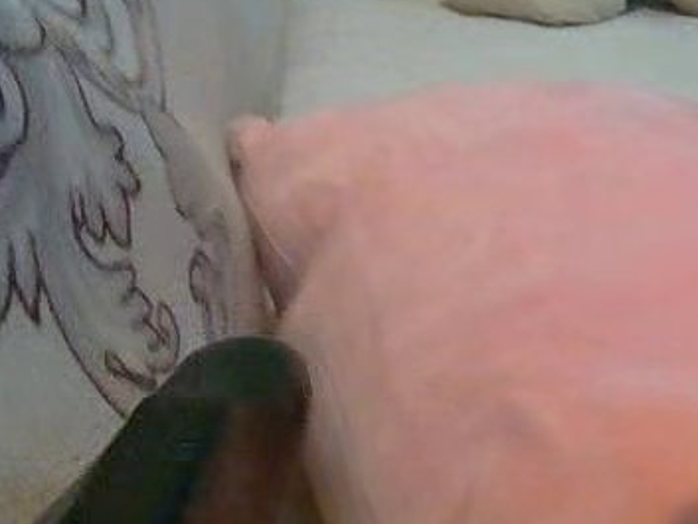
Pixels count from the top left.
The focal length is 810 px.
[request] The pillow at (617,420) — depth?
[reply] 14.5 cm
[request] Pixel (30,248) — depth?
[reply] 14.4 cm
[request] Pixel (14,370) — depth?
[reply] 13.3 cm
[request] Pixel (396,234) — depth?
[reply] 23.7 cm
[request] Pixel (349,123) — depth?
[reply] 31.0 cm
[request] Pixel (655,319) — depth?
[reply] 17.1 cm
